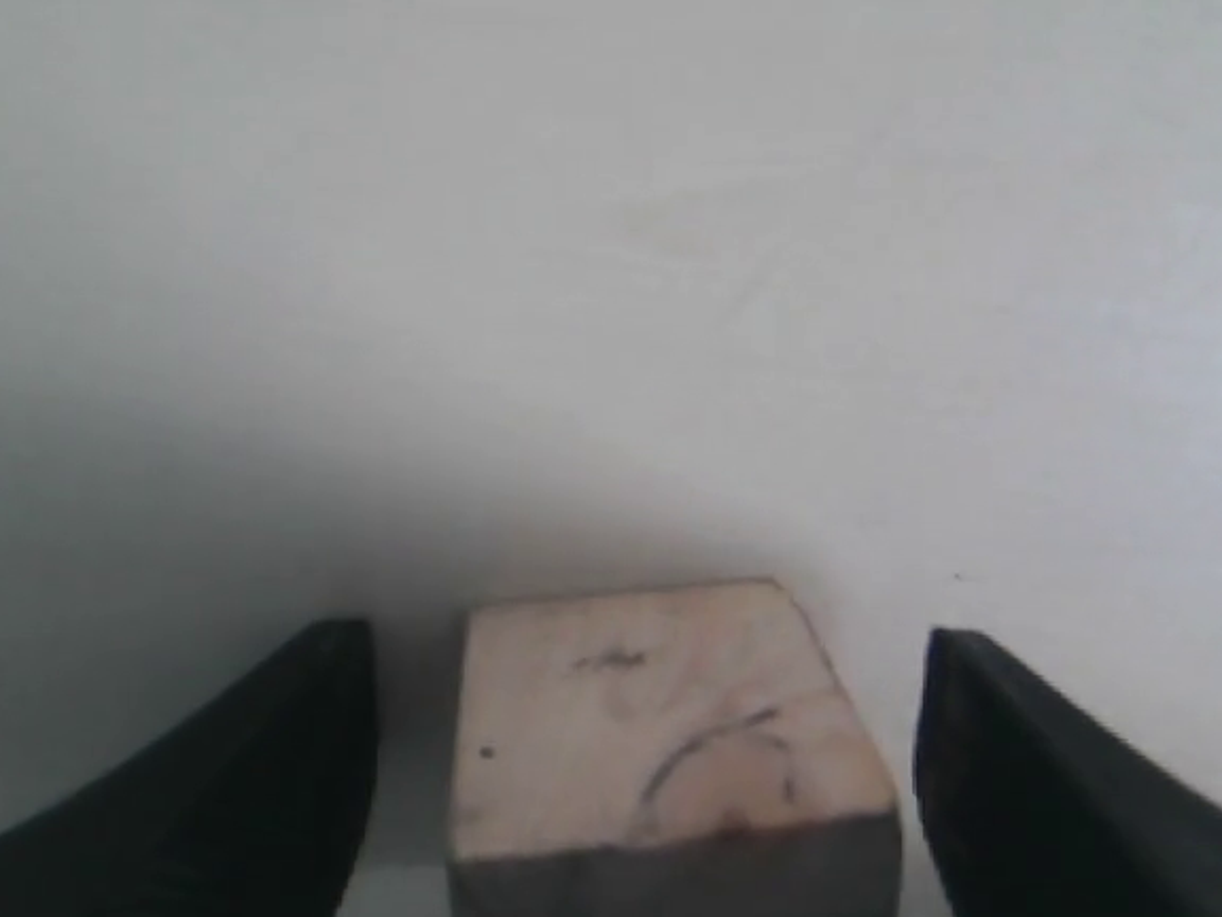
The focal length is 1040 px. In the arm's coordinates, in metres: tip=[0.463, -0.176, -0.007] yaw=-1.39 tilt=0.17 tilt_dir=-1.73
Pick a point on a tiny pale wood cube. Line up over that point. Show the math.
Tiny pale wood cube: pixel (675, 809)
Spot straight below the gripper: (663, 702)
Error right in the image ≈ -0.004 m
Error up in the image ≈ 0.010 m (as if seen from straight overhead; perspective puts the point's pixel below the landing spot)
Image right, in the arm's axes = (cos(yaw), sin(yaw)) = (cos(-1.39), sin(-1.39)) = (0.180, -0.984)
Image up, in the arm's axes = (-sin(yaw), cos(yaw)) = (0.984, 0.180)
Move = error right × image right + error up × image up = -0.004 × (0.180, -0.984) + 0.010 × (0.984, 0.180) = (0.009, 0.006) m
Target = tip + move = (0.463, -0.176) + (0.009, 0.006) = (0.472, -0.170) m
Distance to move = √(0.009² + 0.006²) = 0.011 m
Lined up before the move (within 0.02 m)? 0.011 < 0.02, so yes
